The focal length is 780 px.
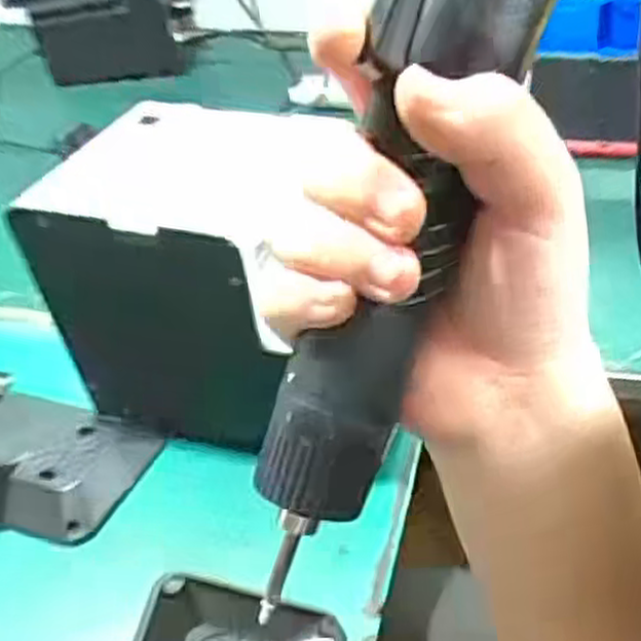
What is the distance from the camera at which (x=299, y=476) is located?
21.2 centimetres

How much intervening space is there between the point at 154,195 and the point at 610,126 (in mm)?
477

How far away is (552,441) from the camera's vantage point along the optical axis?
0.231 metres

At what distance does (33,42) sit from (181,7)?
0.611 feet

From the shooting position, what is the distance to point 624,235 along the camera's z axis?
658mm

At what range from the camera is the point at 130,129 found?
46.5 cm

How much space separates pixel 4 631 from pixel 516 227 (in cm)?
39.5

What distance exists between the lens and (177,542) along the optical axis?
0.473m

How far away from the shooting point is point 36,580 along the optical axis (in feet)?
1.512

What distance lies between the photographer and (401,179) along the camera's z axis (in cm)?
19.7

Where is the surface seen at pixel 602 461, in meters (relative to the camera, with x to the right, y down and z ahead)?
(0.094, 0.047, 0.243)

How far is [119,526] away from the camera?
466mm

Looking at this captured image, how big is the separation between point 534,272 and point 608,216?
0.492 m

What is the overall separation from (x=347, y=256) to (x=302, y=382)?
0.252 meters

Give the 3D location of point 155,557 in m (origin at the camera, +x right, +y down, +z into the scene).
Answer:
(-0.096, 0.144, 0.471)

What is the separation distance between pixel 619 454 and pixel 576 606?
2.76 inches

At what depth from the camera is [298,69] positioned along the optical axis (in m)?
0.918

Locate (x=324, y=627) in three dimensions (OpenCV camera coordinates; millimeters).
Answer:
(2, 143, 348)
